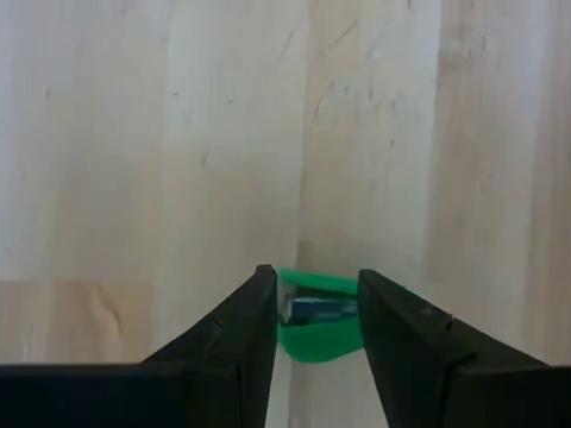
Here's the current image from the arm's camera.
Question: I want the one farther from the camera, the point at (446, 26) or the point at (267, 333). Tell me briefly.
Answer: The point at (446, 26) is the farther one.

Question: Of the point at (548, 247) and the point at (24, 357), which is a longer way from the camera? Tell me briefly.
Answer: It's the point at (548, 247).

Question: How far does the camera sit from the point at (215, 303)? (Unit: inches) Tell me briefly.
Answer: The depth is 4.7in.

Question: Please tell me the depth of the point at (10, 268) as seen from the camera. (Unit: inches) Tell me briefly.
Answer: Looks like 4.1in.

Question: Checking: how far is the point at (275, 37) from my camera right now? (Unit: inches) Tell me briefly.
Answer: Approximately 4.6in.

